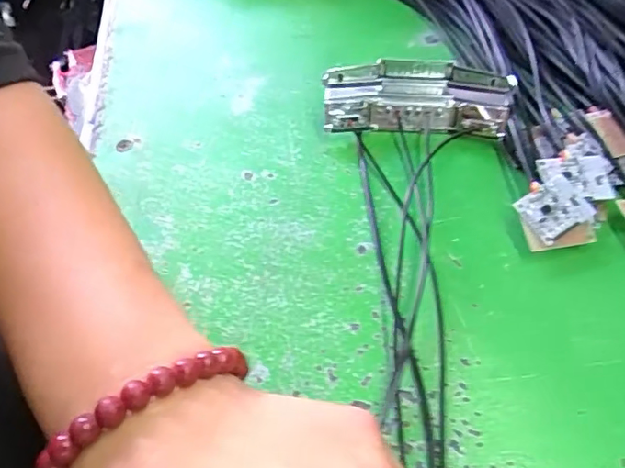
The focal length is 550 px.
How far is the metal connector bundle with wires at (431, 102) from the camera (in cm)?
30.4
